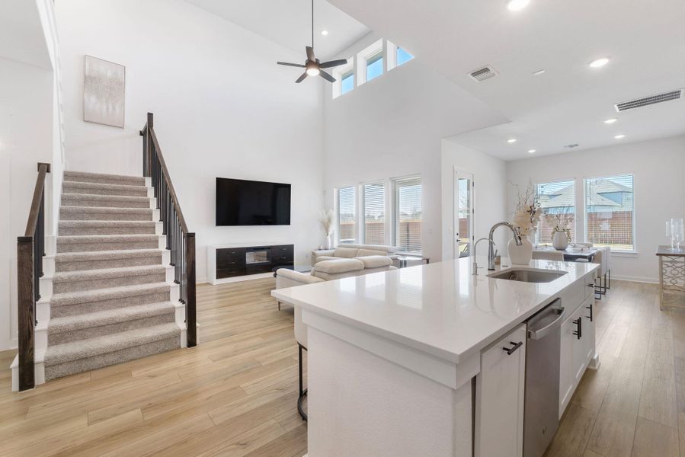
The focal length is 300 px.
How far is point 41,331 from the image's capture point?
7.73 feet

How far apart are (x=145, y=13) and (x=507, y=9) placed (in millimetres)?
6631

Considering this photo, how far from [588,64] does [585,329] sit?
270 cm

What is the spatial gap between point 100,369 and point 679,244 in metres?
7.83

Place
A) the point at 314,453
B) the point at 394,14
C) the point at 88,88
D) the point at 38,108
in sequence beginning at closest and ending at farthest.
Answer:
the point at 314,453
the point at 394,14
the point at 38,108
the point at 88,88

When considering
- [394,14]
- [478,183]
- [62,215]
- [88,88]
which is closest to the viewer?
[394,14]

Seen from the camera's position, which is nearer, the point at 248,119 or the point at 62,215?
the point at 62,215

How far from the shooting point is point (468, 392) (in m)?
0.93

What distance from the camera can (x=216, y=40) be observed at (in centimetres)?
659

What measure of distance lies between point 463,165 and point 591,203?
3068mm

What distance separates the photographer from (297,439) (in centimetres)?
167

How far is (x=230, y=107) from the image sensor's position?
266 inches

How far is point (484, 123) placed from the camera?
506cm

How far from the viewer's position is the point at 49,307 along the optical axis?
100 inches

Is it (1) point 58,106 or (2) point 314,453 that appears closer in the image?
(2) point 314,453

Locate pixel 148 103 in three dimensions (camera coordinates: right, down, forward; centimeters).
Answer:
(-375, -241, 572)

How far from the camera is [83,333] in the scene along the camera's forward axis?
8.48 feet

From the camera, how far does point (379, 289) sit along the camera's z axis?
1581mm

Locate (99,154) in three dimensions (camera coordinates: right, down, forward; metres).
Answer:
(-4.31, -1.32, 5.24)

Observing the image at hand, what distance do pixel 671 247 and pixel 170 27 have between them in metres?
9.55

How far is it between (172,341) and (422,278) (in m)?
2.46

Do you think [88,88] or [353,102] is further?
[353,102]

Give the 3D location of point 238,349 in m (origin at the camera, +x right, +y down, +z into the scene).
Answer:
(-1.00, 1.16, 2.84)
